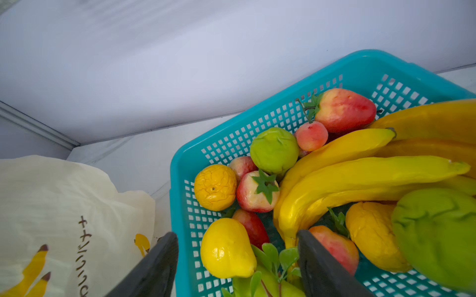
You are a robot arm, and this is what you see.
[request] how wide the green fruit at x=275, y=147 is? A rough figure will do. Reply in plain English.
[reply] roughly 7 cm
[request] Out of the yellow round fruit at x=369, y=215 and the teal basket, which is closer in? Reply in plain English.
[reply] Going with the yellow round fruit.
